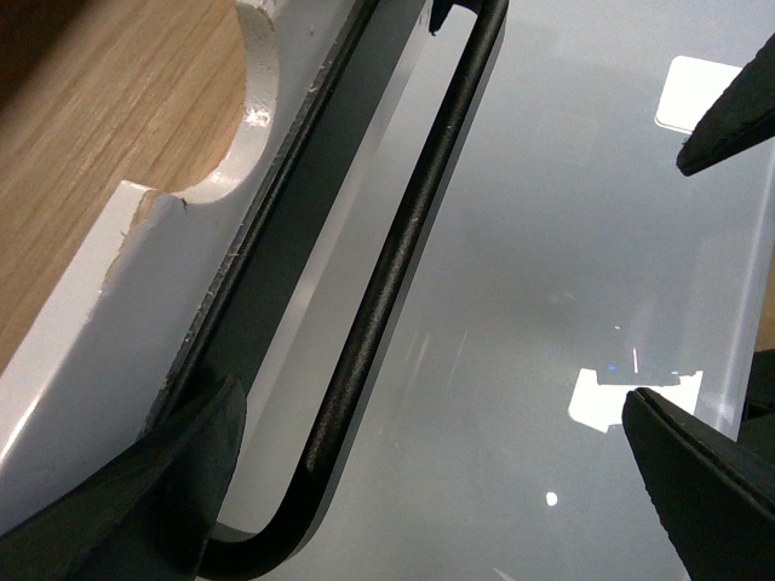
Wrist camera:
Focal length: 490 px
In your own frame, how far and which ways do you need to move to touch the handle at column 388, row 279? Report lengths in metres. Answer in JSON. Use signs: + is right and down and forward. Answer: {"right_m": -0.009, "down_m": -0.022, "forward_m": 0.012}
